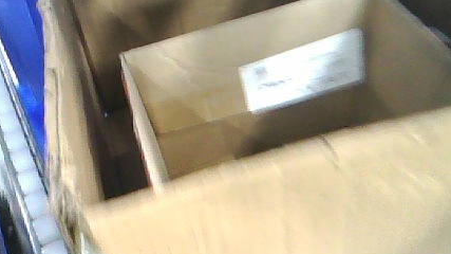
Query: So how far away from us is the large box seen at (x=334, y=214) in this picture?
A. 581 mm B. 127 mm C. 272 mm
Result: C
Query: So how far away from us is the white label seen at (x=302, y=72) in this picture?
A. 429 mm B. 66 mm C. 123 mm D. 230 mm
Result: A
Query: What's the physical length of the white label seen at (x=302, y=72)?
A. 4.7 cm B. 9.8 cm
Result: B
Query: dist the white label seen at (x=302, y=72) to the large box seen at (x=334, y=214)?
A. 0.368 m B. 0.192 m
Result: B
